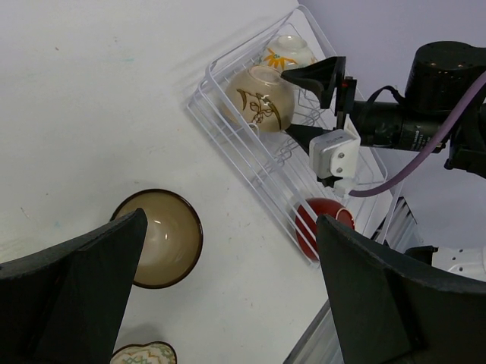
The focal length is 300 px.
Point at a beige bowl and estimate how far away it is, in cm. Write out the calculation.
Location: (257, 91)
Edges: (243, 70), (286, 127)
Span in pixels = √((286 − 243)² + (127 − 70)²) = 71 px
Physical span ≈ 10.7 cm
Depth = focal length × physical span / span in pixels = 300 × 10.7 / 71 = 45.2 cm
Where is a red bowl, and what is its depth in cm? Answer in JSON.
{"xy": [323, 206], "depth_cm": 51.3}
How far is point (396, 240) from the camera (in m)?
0.771
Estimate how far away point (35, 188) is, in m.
0.325
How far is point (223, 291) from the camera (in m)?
0.437
